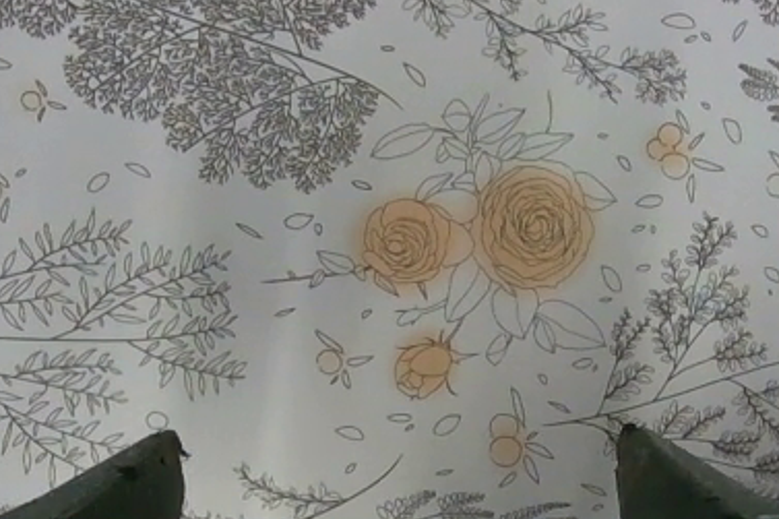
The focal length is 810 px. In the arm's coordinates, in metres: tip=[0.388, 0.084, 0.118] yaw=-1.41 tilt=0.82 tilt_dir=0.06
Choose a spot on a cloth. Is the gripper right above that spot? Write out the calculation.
Cloth: at (397, 441)
Going straight down, the gripper lands at: (364, 396)
Error right in the image ≈ 0.010 m
Error up in the image ≈ -0.015 m
Image right, in the arm's axes = (cos(yaw), sin(yaw)) = (cos(-1.41), sin(-1.41)) = (0.160, -0.987)
Image up, in the arm's axes = (-sin(yaw), cos(yaw)) = (0.987, 0.160)
Move = error right · image right + error up · image up = 0.010 · (0.160, -0.987) + (-0.015) · (0.987, 0.160) = (-0.013, -0.012) m
Target = tip + move = (0.388, 0.084) + (-0.013, -0.012) = (0.375, 0.072) m
Length of the move = √((-0.013)² + (-0.012)²) = 0.018 m
Lined up (within 0.02 m)? 0.018 < 0.02, so yes
